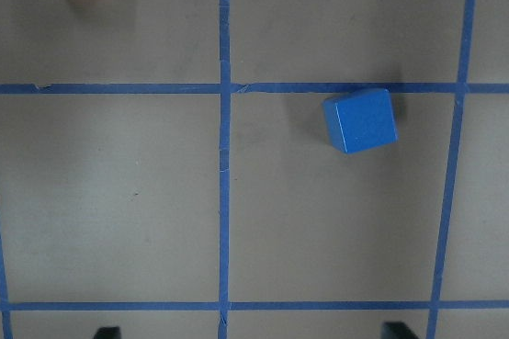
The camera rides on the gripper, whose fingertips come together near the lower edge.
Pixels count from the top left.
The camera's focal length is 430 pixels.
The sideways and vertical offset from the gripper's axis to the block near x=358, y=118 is 4 in right and 4 in up.
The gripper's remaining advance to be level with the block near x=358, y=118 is 9 in.
